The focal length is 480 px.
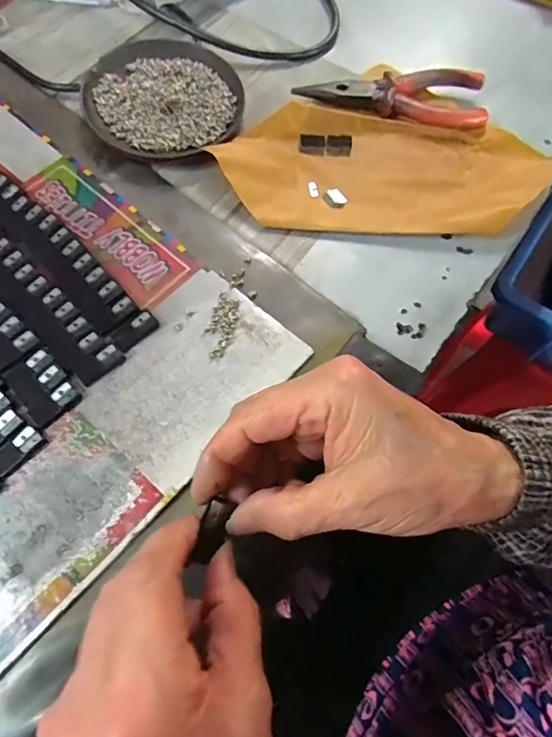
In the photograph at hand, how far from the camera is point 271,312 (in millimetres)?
296

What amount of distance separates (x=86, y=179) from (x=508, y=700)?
15.62 inches

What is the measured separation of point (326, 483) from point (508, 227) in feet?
0.78

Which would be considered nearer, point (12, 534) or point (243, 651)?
point (243, 651)

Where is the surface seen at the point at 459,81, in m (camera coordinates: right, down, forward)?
(0.147, -0.230, 0.382)

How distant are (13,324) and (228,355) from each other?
12.8cm

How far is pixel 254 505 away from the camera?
0.622 ft

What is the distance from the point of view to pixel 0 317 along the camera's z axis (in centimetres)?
28.3

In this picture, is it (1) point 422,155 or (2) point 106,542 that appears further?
(1) point 422,155

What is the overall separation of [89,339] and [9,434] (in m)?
0.07

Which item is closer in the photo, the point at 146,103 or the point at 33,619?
the point at 33,619

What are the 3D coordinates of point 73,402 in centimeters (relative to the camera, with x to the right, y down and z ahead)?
(-11.3, 1.9, 26.4)

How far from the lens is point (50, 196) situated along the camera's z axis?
32.3cm

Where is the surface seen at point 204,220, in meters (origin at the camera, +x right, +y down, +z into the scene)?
(-0.049, -0.100, 0.323)

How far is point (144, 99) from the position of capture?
0.35 meters

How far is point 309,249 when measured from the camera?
1.039ft

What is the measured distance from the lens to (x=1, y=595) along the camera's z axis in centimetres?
22.5

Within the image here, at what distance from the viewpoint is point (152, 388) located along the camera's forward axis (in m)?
0.27

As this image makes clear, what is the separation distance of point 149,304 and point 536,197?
0.888 feet

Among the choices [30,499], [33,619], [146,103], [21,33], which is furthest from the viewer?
[21,33]

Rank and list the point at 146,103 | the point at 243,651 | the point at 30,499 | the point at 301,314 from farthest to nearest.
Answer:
the point at 146,103
the point at 301,314
the point at 30,499
the point at 243,651

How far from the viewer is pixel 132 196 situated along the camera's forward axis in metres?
0.33

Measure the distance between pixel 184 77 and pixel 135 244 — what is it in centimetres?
14.7
